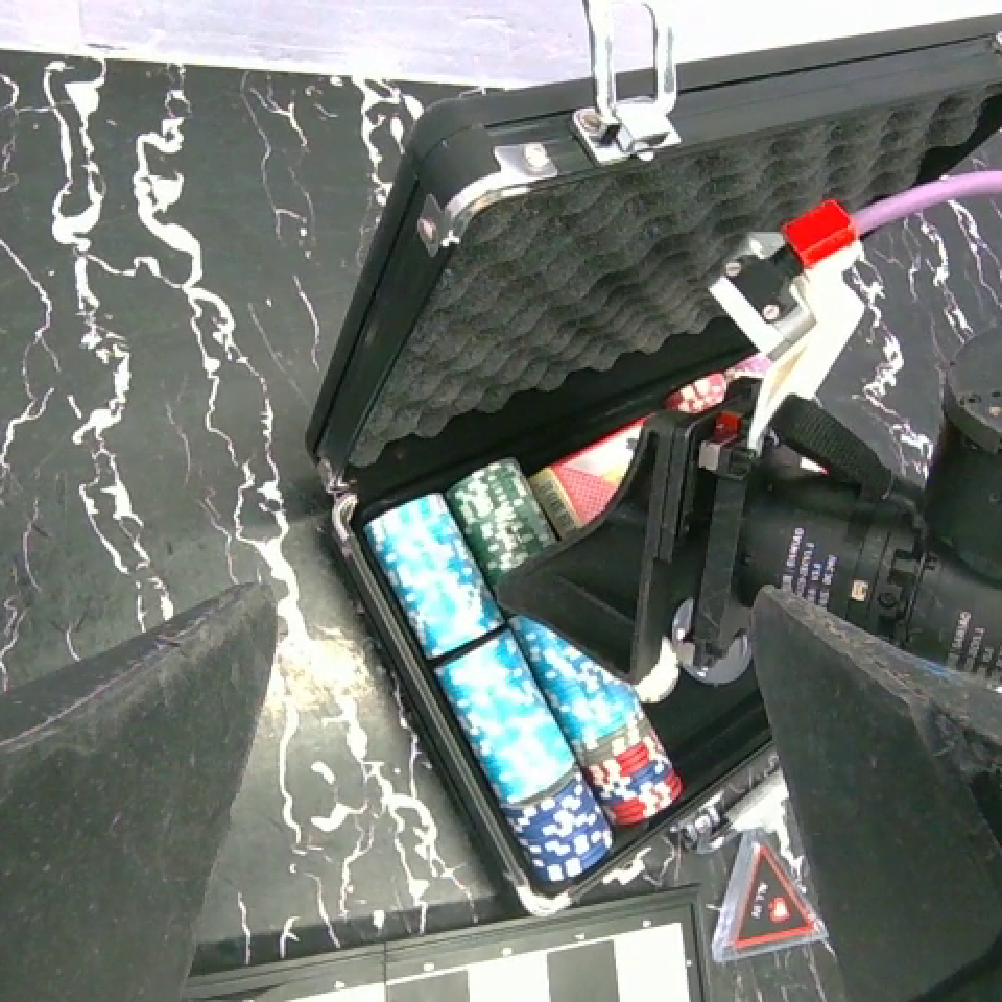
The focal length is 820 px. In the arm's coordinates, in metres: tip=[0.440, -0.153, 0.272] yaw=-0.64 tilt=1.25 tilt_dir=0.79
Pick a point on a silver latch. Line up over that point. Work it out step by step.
Silver latch: pixel (618, 130)
Where the gripper would land: (296, 723)
Offset right in the image ~ 0.026 m
Offset up in the image ~ 0.121 m
Image right, in the arm's axes = (cos(yaw), sin(yaw)) = (cos(-0.64), sin(-0.64)) = (0.802, -0.597)
Image up, in the arm's axes = (-sin(yaw), cos(yaw)) = (0.597, 0.802)
Move = offset right * image right + offset up * image up = 0.026 * (0.802, -0.597) + 0.121 * (0.597, 0.802) = (0.093, 0.082) m
New position = tip + move = (0.440, -0.153) + (0.093, 0.082) = (0.533, -0.071) m
Distance to move = sqrt(0.093**2 + 0.082**2) = 0.124 m
Already lined up (within 0.02 m)? 0.124 >= 0.02, so no
